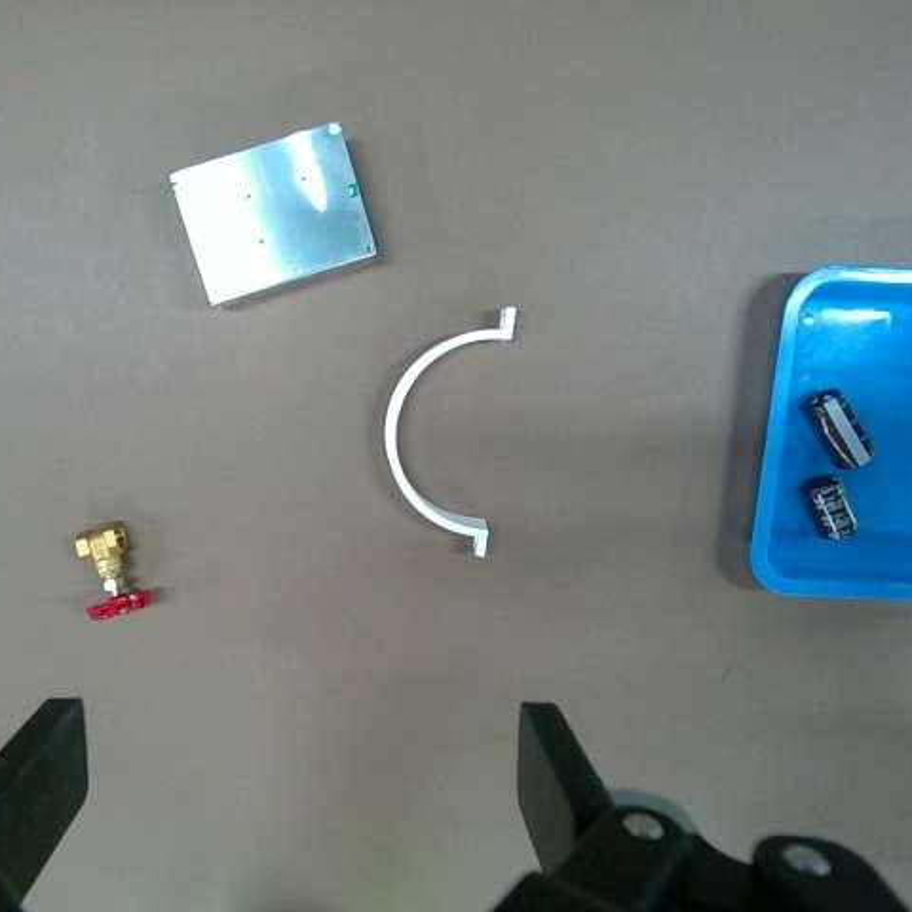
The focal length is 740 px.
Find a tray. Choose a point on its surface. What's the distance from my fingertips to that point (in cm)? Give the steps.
Where the fingertips would meet: at (301, 742), depth ≈ 16.4 cm
Tray: at (863, 327), depth ≈ 59.4 cm
Ahead = object depth − fingertip depth = 59.4 − 16.4 = 43.0 cm
Right of the fingertips ≈ 43.0 cm
Down from the fingertips ≈ -17.3 cm
Straight-line distance = √(ahead² + right² + down²) = √(43.0² + 43.0² + (-17.3)²) = 63.2 cm
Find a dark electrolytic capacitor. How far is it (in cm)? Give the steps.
Position in the image: (833, 418)
Edges: (819, 393), (860, 464)
Span in pixels = √((860 − 819)² + (464 − 393)²) = 82 px
Actual span ≈ 6.6 cm
Depth = focal length × actual span / span in pixels = 740 × 6.6 / 82 = 59.6 cm
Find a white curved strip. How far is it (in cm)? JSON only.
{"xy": [449, 521], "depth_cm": 59.4}
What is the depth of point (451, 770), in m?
0.657
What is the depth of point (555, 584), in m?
0.629
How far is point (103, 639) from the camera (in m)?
0.634
